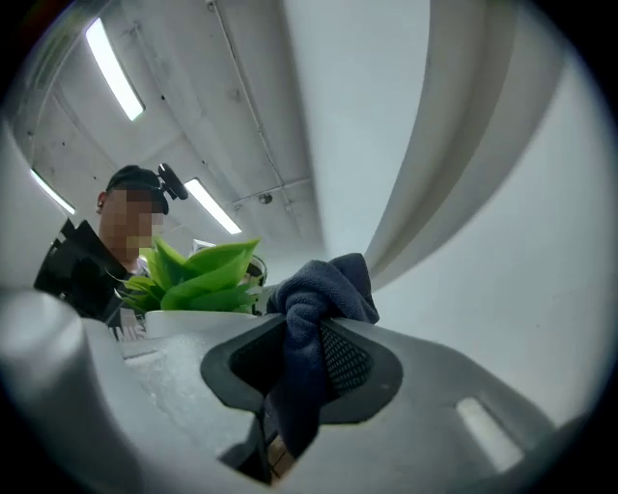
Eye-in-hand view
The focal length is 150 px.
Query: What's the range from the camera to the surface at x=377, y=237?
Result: I'd say 0.544 m.
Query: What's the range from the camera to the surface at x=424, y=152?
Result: I'd say 0.235 m.
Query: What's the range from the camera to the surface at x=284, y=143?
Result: I'd say 1.547 m.
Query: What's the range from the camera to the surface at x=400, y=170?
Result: I'd say 0.277 m.
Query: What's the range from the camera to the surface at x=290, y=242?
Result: I'd say 3.477 m.
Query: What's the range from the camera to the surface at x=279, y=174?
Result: I'd say 1.908 m.
